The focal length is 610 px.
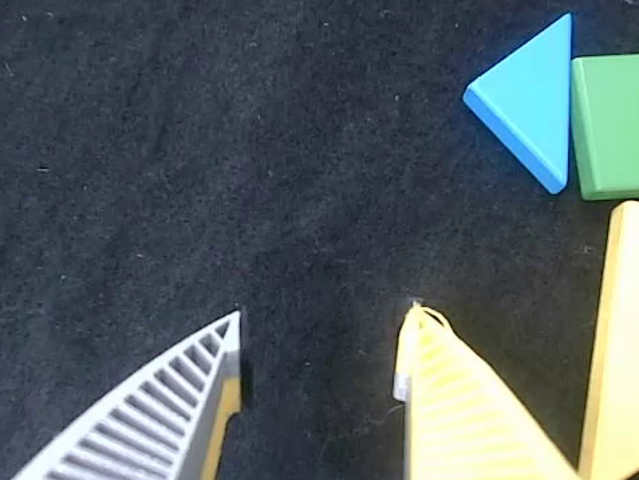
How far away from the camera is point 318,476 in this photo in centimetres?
14.0

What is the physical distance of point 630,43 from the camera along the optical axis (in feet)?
0.542

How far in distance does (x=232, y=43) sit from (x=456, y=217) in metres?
0.075

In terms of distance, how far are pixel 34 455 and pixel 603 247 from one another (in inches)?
5.67

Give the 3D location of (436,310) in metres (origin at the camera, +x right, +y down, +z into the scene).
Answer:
(0.028, 0.017, 0.148)

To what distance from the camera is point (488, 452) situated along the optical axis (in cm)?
9.6

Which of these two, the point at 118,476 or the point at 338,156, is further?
the point at 338,156

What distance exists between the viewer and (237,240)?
5.99 inches

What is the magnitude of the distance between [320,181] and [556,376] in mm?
72

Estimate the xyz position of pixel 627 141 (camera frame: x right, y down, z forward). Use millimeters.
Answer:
(72, -23, 149)

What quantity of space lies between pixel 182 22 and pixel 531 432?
0.434 feet

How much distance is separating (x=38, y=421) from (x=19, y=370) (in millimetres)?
13

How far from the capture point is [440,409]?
10.7cm

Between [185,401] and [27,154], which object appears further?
[27,154]

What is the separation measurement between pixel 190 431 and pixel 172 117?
0.302ft

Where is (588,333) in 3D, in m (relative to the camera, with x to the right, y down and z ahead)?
(0.062, 0.022, 0.147)

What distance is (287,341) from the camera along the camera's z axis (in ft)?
0.481

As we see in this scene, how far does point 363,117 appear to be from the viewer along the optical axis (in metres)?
0.159

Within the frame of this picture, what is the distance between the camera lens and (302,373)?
0.475 ft

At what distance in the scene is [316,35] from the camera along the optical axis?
0.165 metres

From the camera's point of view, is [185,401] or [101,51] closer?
[185,401]
